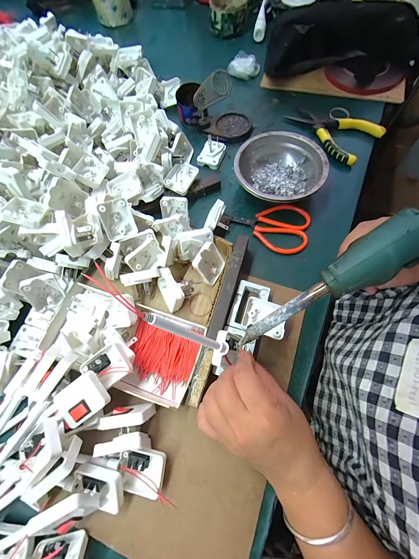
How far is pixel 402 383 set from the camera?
0.194 meters

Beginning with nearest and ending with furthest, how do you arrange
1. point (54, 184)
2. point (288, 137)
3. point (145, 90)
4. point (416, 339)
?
1. point (416, 339)
2. point (54, 184)
3. point (288, 137)
4. point (145, 90)

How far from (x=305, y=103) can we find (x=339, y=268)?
1.271 ft

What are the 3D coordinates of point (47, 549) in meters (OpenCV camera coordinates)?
(-0.151, 0.252, 0.231)

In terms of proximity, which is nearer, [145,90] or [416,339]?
[416,339]

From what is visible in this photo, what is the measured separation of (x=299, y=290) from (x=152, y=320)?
0.702 ft

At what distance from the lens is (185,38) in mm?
624

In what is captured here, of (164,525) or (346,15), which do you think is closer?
(164,525)

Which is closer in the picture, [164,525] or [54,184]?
[164,525]

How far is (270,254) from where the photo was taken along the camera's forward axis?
349mm

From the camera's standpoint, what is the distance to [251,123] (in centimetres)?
43.8

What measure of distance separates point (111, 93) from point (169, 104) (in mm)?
104

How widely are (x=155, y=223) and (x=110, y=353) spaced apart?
0.172 metres

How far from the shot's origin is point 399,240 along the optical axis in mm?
188

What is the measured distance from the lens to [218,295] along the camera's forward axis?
29.9cm

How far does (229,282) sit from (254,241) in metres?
0.091

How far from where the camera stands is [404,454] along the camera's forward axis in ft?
0.560

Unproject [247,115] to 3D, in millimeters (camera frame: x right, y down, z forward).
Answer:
(68, -293, 442)

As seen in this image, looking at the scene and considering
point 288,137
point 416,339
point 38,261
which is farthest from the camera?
point 288,137

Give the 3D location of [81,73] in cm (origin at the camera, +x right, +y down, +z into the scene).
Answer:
(-23.1, -37.2, 44.6)

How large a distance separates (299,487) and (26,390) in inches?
10.74

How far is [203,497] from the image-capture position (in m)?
0.250

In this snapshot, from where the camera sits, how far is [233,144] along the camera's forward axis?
16.94 inches
